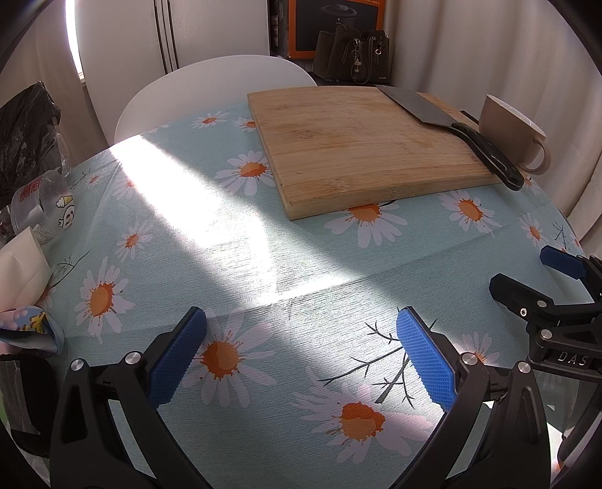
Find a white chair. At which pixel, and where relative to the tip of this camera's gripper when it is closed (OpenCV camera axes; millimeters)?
[215,94], offset (-149, -295, 191)

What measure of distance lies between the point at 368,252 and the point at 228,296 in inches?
3.43

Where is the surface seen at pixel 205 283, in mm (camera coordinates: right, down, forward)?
(-56, 23, 126)

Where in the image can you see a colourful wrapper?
(34, 327)

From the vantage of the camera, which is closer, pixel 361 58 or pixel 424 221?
pixel 424 221

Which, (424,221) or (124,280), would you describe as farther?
(424,221)

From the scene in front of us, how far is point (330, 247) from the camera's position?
0.142 metres

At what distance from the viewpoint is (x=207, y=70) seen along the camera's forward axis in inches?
12.24

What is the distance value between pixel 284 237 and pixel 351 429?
0.383 ft

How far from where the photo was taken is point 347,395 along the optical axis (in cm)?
9.1

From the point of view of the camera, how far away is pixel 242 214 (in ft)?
0.516

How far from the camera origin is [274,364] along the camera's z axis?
10.1 centimetres

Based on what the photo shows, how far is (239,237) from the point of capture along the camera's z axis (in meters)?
0.146

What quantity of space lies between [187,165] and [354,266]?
0.181 metres

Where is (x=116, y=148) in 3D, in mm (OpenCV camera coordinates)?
(-284, -147, 249)

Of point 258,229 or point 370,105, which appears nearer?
point 258,229

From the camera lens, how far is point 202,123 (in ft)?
0.853

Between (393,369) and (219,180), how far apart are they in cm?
18.3

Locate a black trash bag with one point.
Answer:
(26, 132)

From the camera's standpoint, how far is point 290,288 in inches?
4.92

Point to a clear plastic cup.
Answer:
(41, 203)
